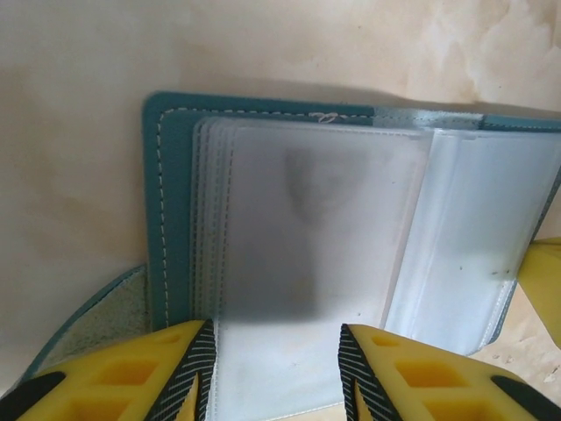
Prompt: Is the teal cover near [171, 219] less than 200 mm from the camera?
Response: yes

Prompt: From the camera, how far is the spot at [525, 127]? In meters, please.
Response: 0.12 m

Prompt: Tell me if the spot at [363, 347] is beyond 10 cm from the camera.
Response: no

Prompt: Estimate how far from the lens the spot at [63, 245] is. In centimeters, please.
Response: 8 cm

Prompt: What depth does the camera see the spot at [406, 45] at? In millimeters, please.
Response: 93 mm

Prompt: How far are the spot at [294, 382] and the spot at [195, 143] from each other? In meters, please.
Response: 0.08 m

